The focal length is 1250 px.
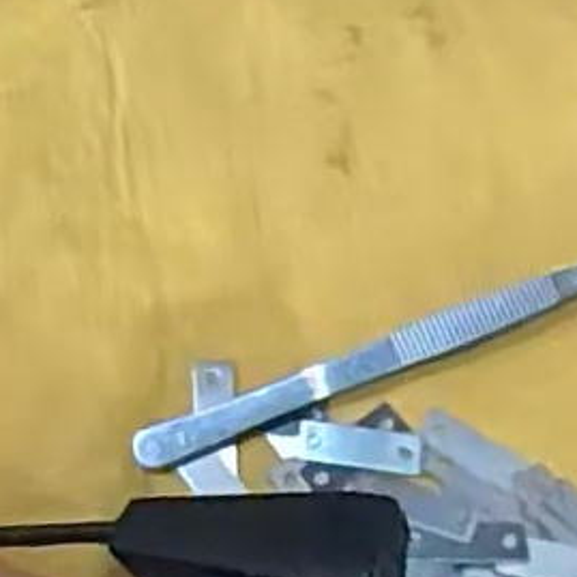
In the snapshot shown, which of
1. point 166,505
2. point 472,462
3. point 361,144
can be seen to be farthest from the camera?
point 361,144

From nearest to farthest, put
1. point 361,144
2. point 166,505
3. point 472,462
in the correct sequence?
point 166,505
point 472,462
point 361,144

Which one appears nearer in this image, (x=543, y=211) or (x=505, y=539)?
(x=505, y=539)

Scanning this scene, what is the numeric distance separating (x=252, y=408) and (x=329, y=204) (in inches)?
2.84

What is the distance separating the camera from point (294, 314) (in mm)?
376

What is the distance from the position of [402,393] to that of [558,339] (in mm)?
51

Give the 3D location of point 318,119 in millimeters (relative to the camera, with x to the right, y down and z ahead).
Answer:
(9, -54, 398)

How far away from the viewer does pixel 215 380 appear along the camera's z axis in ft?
1.19

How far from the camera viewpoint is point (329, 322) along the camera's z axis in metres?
0.38

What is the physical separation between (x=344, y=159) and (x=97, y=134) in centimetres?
7.7

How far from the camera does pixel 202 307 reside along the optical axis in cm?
37.1

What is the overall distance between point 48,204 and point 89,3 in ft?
0.23

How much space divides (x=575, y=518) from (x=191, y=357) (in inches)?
4.61

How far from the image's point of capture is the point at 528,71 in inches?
15.76

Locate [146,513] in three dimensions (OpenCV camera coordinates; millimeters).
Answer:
(-36, 58, 320)

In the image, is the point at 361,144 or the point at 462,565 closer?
the point at 462,565

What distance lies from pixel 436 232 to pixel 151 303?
0.296 feet

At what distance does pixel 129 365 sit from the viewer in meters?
0.36

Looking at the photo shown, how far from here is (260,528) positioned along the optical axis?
1.034 feet

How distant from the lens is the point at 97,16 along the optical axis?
39.3 centimetres

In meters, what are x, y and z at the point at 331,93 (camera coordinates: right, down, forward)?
(0.014, -0.062, 0.400)

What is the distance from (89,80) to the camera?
1.270 ft

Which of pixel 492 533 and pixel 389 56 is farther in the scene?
pixel 389 56
